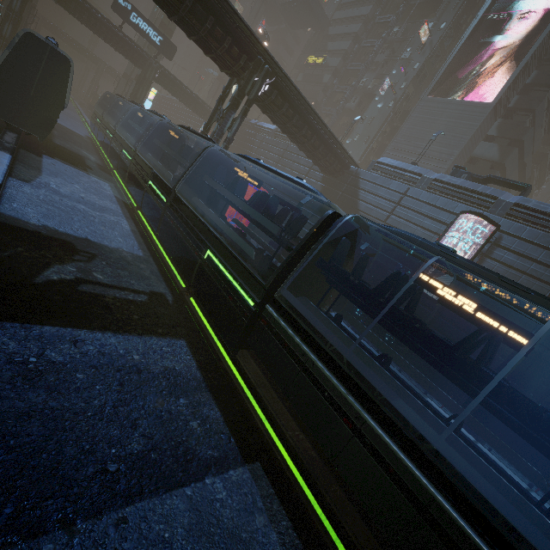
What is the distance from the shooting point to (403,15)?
4675 centimetres

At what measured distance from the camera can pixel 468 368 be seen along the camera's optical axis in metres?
4.28

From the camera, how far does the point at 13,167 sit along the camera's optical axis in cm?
1316

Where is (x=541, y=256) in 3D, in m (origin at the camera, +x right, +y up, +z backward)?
(16.51, 1.14, -17.02)

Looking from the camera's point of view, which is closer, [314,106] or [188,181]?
[188,181]

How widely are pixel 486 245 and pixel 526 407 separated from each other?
19.3 metres

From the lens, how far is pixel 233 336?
781 cm

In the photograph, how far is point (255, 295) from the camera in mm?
7469

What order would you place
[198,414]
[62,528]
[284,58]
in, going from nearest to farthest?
[62,528] < [198,414] < [284,58]

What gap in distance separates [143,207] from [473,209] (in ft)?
73.2

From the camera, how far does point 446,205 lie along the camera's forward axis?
21.3 m

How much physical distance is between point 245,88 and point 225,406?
2052 centimetres

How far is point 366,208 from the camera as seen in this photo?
25.8 m

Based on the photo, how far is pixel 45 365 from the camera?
555 centimetres

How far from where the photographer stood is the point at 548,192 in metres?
60.0

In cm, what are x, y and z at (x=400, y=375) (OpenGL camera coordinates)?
(326, -263, -716)

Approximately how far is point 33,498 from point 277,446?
4.78 meters

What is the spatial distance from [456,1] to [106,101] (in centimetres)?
5026

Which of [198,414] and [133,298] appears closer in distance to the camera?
[198,414]

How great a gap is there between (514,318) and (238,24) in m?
25.1

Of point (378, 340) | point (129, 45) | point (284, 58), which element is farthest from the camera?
point (284, 58)

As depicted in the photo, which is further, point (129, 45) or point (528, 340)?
point (129, 45)

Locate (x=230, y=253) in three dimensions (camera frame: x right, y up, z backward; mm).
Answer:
(-1392, 662, -8648)
